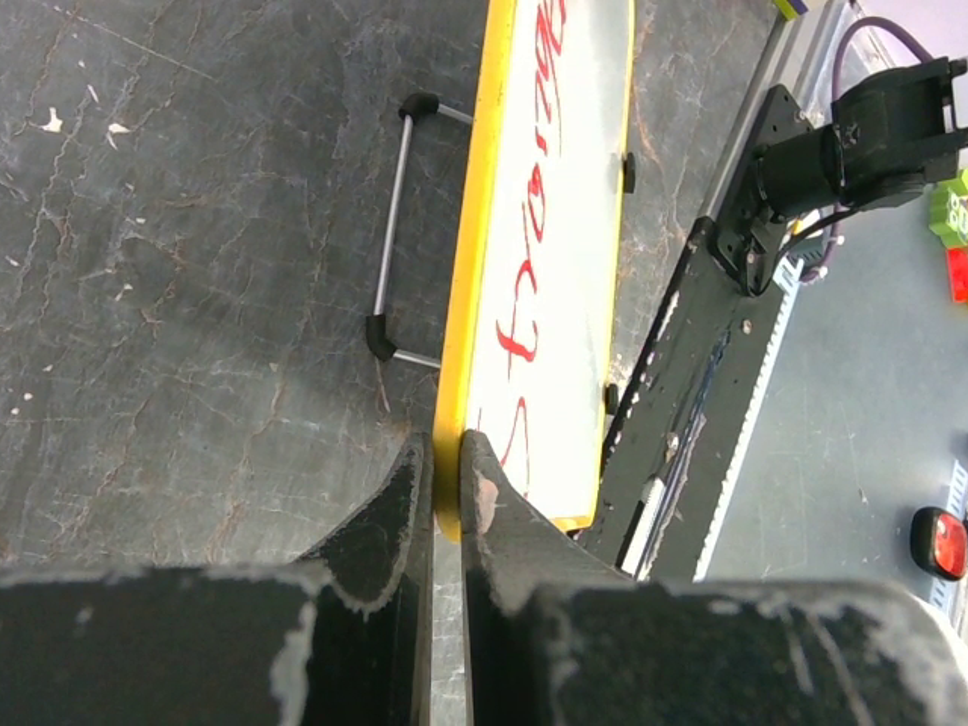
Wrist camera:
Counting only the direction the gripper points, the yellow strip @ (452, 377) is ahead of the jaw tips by 0.008 m.
